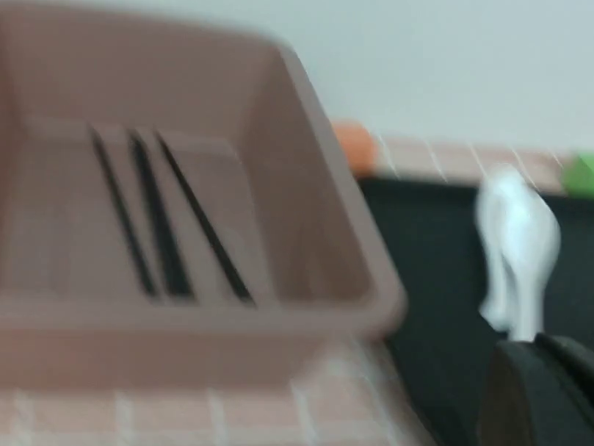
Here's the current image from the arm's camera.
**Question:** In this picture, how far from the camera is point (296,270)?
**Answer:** 16 inches

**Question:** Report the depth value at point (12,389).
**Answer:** 13 inches

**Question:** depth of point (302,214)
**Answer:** 17 inches

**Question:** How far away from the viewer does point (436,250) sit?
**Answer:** 20 inches

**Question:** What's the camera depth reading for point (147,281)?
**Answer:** 16 inches

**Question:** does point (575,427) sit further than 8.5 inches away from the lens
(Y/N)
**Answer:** N

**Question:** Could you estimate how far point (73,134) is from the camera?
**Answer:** 20 inches

